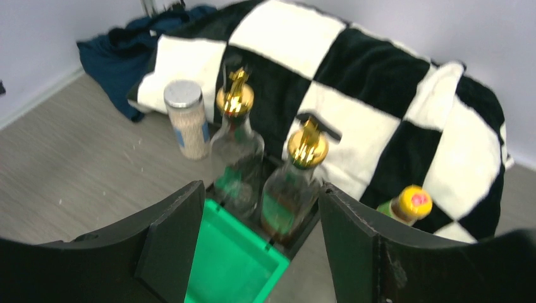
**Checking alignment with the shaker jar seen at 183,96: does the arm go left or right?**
Looks like left.

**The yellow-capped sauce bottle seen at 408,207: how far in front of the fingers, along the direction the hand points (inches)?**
That'd be 2.4 in.

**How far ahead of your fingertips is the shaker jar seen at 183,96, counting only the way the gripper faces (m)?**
0.249 m.

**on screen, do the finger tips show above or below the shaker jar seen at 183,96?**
In the photo, the finger tips are below the shaker jar seen at 183,96.

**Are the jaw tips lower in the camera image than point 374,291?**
No.

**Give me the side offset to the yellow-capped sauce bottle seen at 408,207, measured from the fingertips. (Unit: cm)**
Best guess: 15.8 cm to the right.

